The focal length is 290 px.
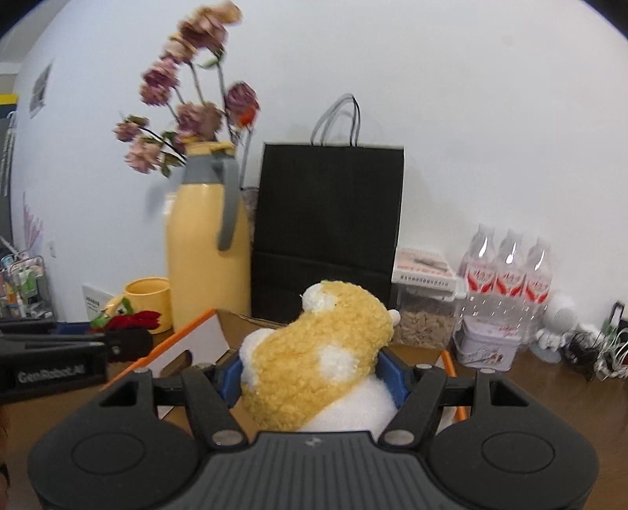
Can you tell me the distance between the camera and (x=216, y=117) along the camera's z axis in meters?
0.403

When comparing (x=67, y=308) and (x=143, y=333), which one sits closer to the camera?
(x=143, y=333)

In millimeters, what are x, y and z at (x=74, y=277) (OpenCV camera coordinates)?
(-1118, -26, 1019)

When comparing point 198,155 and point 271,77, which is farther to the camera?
point 271,77

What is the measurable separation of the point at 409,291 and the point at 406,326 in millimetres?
67

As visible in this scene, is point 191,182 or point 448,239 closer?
point 191,182

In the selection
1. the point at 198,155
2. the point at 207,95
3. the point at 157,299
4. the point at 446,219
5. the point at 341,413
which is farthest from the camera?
the point at 207,95

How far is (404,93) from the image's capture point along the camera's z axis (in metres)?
0.459

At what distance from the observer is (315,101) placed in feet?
1.698

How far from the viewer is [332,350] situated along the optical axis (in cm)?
12.0

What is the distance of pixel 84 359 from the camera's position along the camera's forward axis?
7.9 cm

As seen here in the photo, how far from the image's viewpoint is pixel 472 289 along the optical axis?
18.65 inches

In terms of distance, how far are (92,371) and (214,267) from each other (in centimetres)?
33.3

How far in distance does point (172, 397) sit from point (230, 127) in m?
0.462

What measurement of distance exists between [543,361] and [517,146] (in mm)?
423

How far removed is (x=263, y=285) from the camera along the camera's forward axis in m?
0.544

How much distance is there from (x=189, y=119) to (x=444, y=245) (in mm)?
509

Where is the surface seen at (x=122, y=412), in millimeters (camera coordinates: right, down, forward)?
(-48, 32, 56)

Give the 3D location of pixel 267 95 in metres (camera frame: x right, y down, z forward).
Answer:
(-0.104, -0.413, 0.542)

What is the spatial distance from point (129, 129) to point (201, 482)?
0.691 m

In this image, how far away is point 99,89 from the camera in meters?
0.695

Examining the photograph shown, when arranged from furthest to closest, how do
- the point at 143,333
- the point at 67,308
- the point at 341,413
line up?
the point at 67,308
the point at 143,333
the point at 341,413

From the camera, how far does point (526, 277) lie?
441 mm
